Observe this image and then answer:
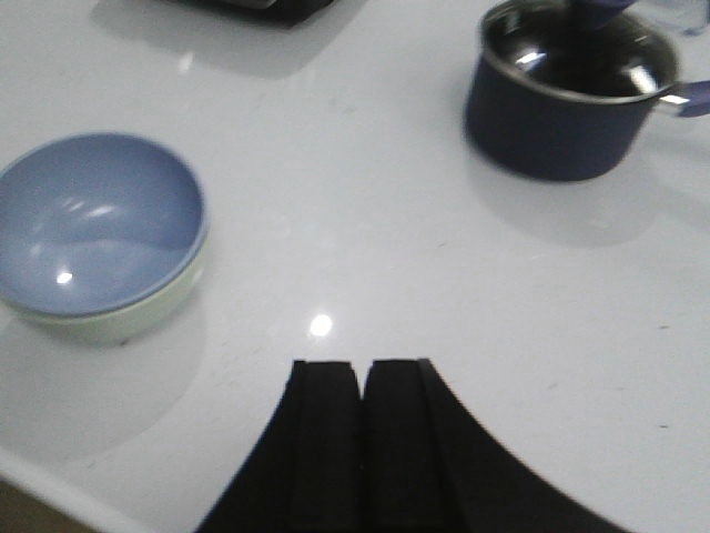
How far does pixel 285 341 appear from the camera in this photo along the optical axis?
0.37 meters

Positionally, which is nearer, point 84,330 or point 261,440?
point 261,440

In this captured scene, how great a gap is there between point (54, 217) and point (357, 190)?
9.16 inches

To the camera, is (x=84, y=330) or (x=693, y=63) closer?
(x=84, y=330)

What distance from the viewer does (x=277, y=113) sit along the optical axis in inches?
21.40

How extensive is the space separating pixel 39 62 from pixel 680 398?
0.65 metres

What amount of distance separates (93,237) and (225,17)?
379mm

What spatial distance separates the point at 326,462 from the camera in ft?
0.27

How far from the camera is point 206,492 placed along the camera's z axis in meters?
0.30

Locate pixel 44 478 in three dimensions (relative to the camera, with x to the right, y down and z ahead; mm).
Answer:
(-170, 124, 305)

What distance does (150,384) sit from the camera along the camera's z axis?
0.34 metres

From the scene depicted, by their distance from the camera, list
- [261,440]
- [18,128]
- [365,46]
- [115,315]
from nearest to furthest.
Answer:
[261,440]
[115,315]
[18,128]
[365,46]

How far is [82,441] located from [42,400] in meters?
0.04

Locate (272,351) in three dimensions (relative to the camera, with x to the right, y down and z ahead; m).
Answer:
(-0.053, 0.065, 0.365)

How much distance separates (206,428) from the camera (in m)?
0.33

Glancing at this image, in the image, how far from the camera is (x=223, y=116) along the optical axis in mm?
535

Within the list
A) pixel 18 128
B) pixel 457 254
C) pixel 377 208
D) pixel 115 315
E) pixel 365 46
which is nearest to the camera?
pixel 115 315

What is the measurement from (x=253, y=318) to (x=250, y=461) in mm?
306

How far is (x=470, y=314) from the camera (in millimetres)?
395

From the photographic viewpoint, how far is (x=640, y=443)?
0.34m

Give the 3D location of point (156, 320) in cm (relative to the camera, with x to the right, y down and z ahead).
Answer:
(-12.7, 4.3, 35.8)

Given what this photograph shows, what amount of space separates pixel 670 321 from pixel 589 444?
129 millimetres

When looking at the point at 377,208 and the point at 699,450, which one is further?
the point at 377,208
